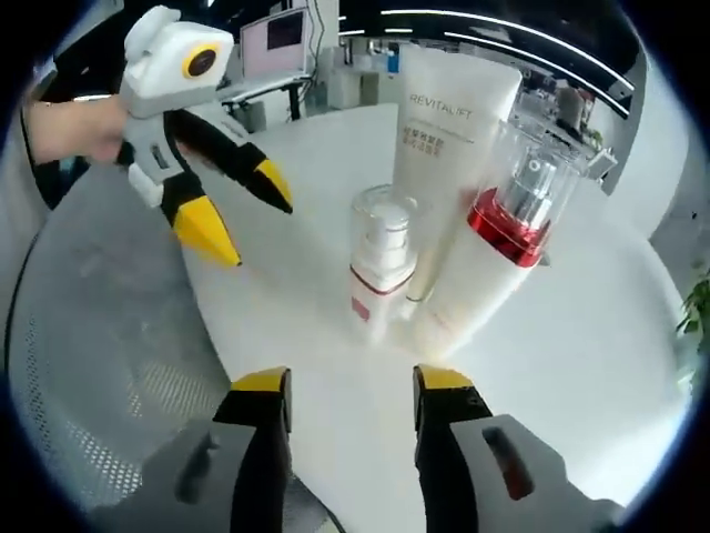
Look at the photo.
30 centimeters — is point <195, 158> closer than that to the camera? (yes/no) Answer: Yes
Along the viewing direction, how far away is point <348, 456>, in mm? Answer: Its depth is about 124 millimeters.
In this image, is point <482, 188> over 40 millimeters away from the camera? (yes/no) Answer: Yes
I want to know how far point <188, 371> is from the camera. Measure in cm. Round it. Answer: Looks like 16 centimeters.
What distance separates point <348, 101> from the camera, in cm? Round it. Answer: About 308 centimeters from the camera.
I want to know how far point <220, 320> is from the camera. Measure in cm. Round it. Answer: Depth: 19 centimeters.
